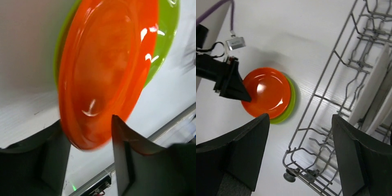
Q1. I want to know how far the white plate at (374,81) is from the rack at (335,81). No need to be exact.
A1. ~19 cm

Q2. Report the point-to-point distance between the spot at pixel (260,189) and the spot at pixel (328,112). No need to be exact.
A2. ~31 cm

Q3. Which object, the white plate at (374,81) or the spot at pixel (267,168), has more distance to the camera?
A3. the spot at pixel (267,168)

Q4. Is the distance from the camera to the spot at pixel (260,189) smaller than the distance from the camera to the rack at (335,81)? Answer yes or no.
A4. no

Q5. From the camera's viewpoint, is the spot at pixel (201,128) closer in than the spot at pixel (355,12)? Answer yes or no.
A5. no

Q6. How far is the spot at pixel (301,157) from me, looking through this camera? No need to be exact.
A6. ~43 cm

